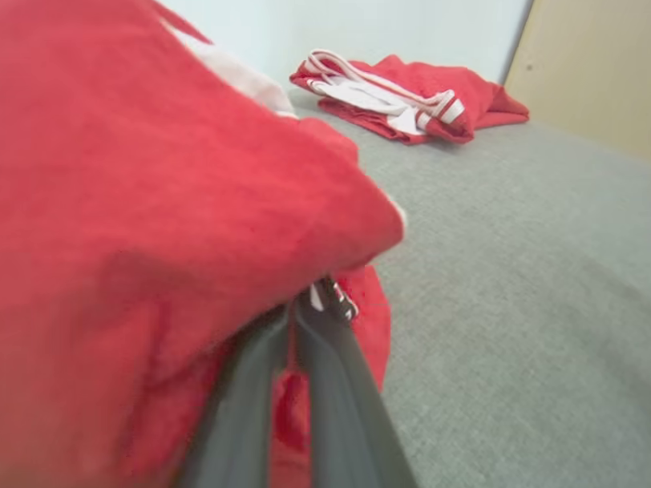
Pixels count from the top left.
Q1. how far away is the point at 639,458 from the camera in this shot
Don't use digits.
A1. Fifteen centimetres

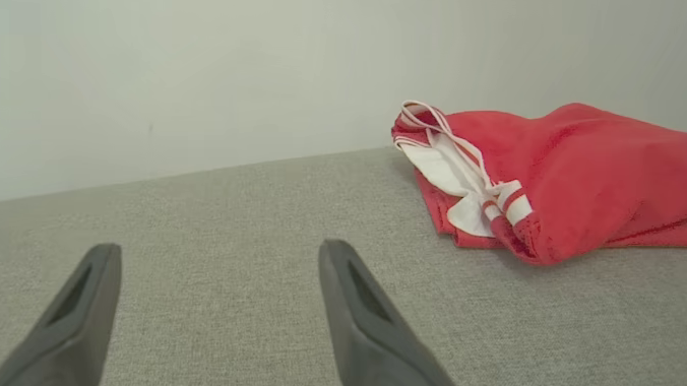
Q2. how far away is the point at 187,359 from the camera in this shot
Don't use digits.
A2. Twenty-two centimetres

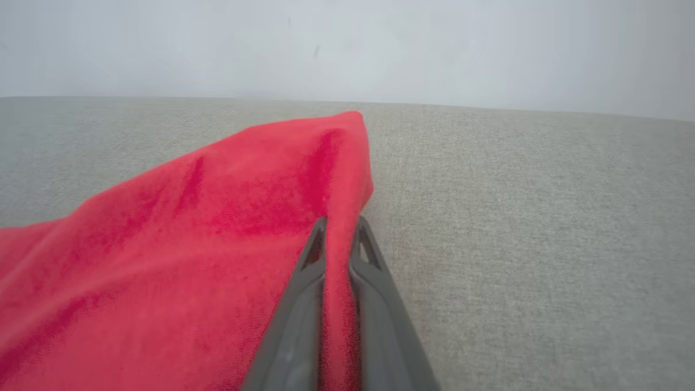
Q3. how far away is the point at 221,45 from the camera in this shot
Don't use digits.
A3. Forty-four centimetres

